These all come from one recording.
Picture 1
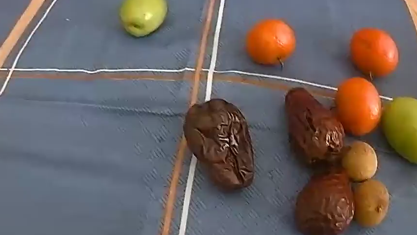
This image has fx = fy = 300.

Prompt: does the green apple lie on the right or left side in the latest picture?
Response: Left.

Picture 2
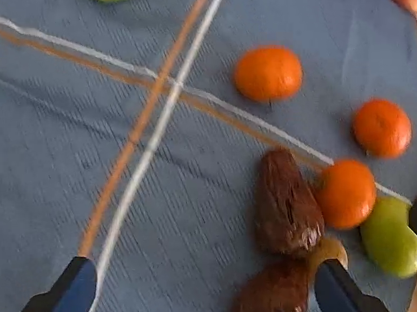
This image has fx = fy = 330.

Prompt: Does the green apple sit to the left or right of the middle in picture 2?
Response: Right.

